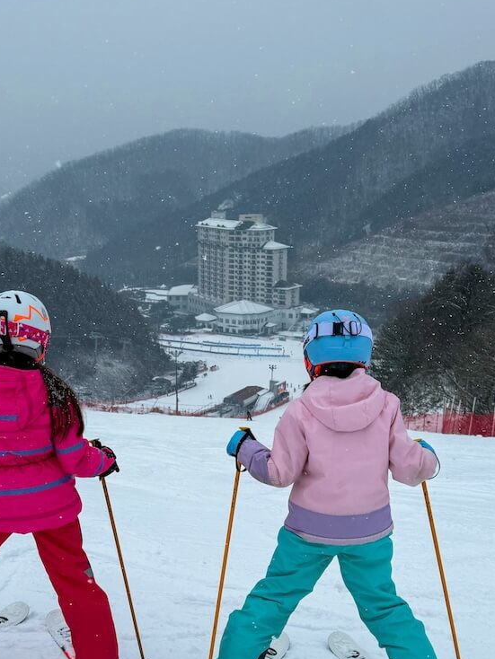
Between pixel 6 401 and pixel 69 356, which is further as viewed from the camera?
pixel 69 356

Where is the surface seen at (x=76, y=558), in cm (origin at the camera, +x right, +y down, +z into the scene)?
(-73, 98, 266)

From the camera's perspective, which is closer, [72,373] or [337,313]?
[337,313]

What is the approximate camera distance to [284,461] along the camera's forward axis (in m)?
2.55

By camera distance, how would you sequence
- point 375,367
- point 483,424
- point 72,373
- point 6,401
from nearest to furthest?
point 6,401
point 483,424
point 375,367
point 72,373

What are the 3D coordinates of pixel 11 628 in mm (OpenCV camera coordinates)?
(-1270, 1612, 3274)

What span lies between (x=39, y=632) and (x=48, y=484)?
1.21 m

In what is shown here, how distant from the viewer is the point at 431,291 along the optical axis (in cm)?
4206

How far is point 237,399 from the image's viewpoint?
64.9 metres

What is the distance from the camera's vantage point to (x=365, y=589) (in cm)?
258

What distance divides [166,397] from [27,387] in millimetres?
70387

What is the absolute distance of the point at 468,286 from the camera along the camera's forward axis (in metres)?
36.8

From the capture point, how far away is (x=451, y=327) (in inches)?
1449

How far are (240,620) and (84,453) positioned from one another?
3.11ft

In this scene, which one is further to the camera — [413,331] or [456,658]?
[413,331]

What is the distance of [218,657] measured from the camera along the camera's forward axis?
2.57 m

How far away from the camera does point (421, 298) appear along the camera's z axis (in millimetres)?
43321

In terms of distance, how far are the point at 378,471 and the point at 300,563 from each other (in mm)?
483

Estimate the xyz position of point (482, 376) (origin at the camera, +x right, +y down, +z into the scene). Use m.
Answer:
(9.79, 2.05, 28.13)

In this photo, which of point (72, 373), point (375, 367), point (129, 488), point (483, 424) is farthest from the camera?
point (72, 373)

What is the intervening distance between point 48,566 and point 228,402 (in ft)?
199

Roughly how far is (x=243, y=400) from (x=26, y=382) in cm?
6078

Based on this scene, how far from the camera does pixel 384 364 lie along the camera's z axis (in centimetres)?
3851
